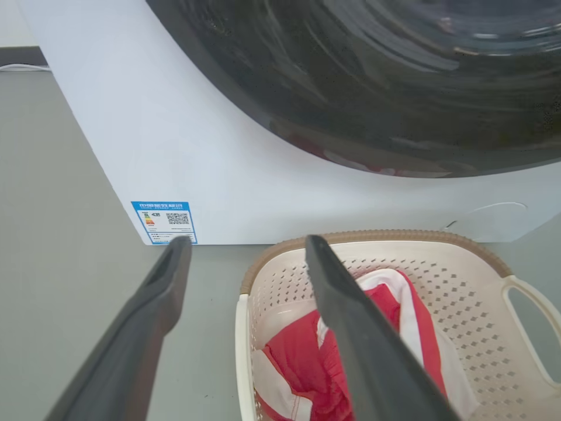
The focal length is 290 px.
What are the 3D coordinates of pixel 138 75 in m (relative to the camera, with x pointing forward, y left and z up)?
(0.223, 0.114, 0.109)

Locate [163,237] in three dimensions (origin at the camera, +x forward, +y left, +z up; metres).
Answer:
(0.440, 0.184, -0.042)

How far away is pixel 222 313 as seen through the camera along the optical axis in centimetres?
41.1

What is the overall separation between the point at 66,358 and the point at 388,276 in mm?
437

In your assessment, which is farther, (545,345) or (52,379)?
(545,345)

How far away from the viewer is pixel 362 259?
1.212 ft

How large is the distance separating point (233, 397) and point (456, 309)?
0.306 m

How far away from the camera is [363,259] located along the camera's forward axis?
37.0cm

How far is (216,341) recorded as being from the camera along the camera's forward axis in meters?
0.389

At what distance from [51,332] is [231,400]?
0.267 meters

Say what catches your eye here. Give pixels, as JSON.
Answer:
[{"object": "blue energy sticker", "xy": [166, 223]}]

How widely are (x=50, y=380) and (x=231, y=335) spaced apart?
0.786 feet

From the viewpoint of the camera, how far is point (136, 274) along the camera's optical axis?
427mm

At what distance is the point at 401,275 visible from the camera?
37.9 cm

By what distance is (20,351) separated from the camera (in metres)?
0.338

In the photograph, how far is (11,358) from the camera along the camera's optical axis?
13.02 inches
